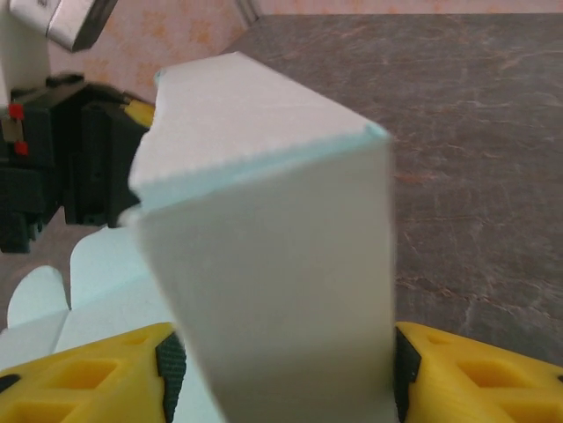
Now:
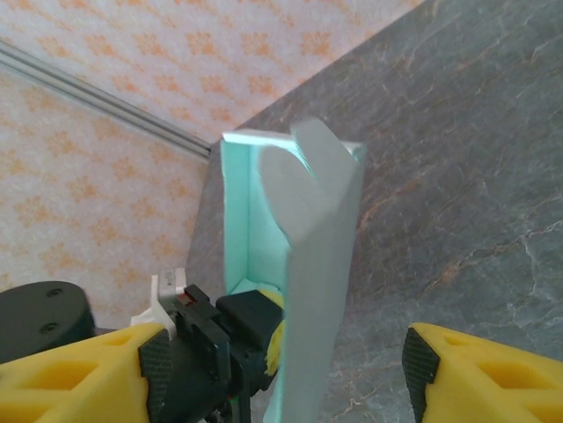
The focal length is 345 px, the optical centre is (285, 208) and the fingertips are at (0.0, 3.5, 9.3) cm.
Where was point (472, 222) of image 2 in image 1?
[440, 252]
